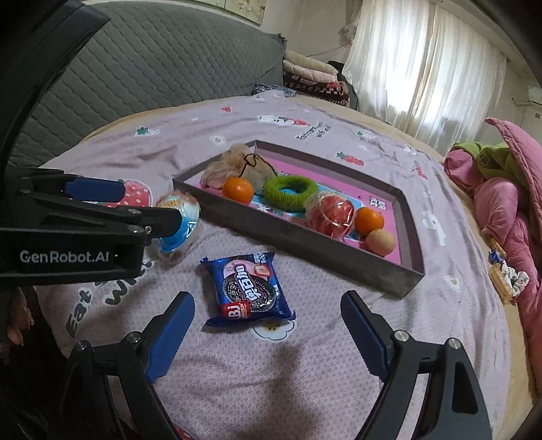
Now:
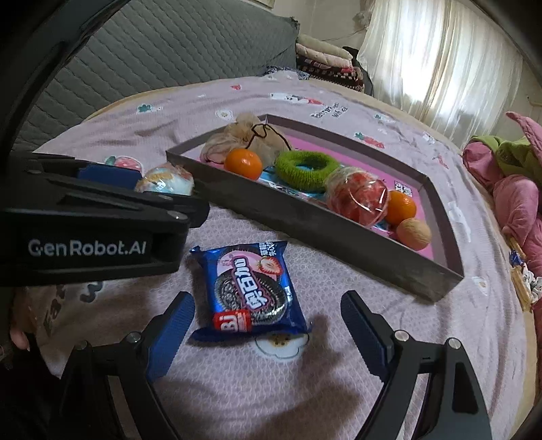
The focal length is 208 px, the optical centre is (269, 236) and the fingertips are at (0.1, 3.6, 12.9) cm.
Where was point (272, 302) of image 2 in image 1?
[264, 296]
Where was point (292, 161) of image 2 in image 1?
[278, 185]
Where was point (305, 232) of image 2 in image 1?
[289, 245]
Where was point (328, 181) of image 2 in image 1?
[306, 203]
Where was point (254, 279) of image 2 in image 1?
[251, 280]
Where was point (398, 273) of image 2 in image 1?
[366, 274]
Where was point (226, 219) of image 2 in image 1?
[226, 236]
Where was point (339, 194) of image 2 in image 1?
[314, 214]
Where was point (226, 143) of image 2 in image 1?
[222, 171]
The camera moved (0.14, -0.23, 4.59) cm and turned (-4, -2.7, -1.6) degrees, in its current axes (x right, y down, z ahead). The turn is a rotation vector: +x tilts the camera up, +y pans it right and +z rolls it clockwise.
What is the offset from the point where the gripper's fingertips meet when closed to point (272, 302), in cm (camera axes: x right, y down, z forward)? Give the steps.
Same point in image 1: (264, 296)
Lens distortion: small
Without the rotation = (264, 296) rotated by (4, 2.7, 1.6) degrees = (272, 281)
Shift in y = 281 - 302 = -21 px
Pixels from centre = 281 - 236 = 45 px
Depth = (focal length × move down - pixels from centre × move ahead) / shift = (208 × (-0.23) - 45 × 4.59) / (-21) = (-47.84 - 206.55) / (-21) = -254.39 / (-21) = 12.1 cm
Right of the camera ≈ 0.2 cm
Down from the camera ≈ 4.0 cm
From the fingertips = (right, down, depth) - fingertips = (0.2, 4.0, 12.1) - (0.1, 3.6, 12.9) = (0.1, 0.4, -0.8) cm
Would closing now pinch that exact spot? yes
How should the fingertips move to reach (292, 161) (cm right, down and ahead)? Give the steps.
Same point in image 1: (278, 185)
Lens distortion: small
Without the rotation = (278, 185) rotated by (4, 2.7, 1.6) degrees = (290, 170)
Shift in y = 170 - 161 = 9 px, too small to triangulate
Depth by eye ≈ 23.0 cm
Right of the camera ≈ 2.7 cm
Down from the camera ≈ -8.8 cm
From the fingertips = (right, down, depth) - fingertips = (2.7, -8.8, 23.0) - (0.1, 3.6, 12.9) = (2.6, -12.4, 10.1) cm
Would closing now pinch that exact spot? no
